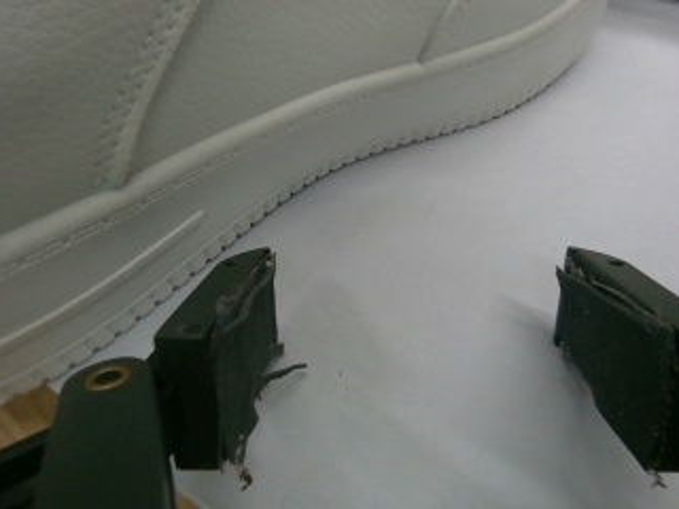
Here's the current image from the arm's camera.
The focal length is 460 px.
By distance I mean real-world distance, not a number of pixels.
Let me check the distance from the spot at pixel [423, 289] to the spot at pixel [32, 346].
About 8.5 centimetres
What is the Euclidean distance between the spot at pixel [15, 278] and the spot at pixel [567, 100]?
About 17.0 centimetres
how far is the spot at pixel [484, 257] from the spot at pixel [603, 454] in real life
About 5.3 centimetres
Tell me which of the spot at pixel [423, 289] and the spot at pixel [15, 278] is more distant from the lens.
The spot at pixel [423, 289]
What is the distance between the camera and the spot at pixel [620, 225]?
About 12.3 centimetres
How far away from the viewer does the spot at pixel [603, 454] sit?
About 8.4 centimetres
